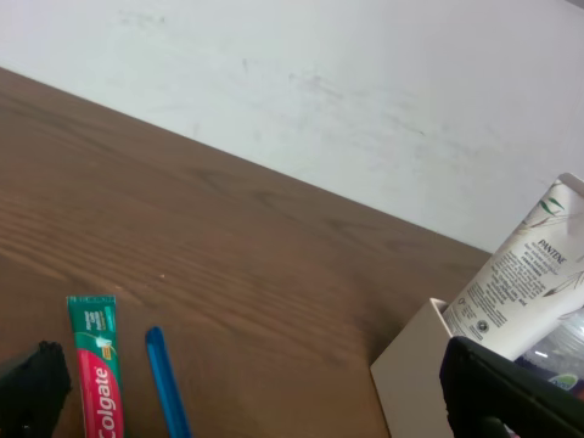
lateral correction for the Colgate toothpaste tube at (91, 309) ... Left.
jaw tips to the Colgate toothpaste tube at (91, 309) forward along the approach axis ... 15.5 centimetres.
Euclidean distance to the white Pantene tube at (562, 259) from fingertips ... 24.6 centimetres.
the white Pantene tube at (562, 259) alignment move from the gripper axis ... Right: 19.7 centimetres and down: 5.6 centimetres.
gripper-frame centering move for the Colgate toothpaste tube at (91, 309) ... Left: 11.0 centimetres and down: 11.0 centimetres.
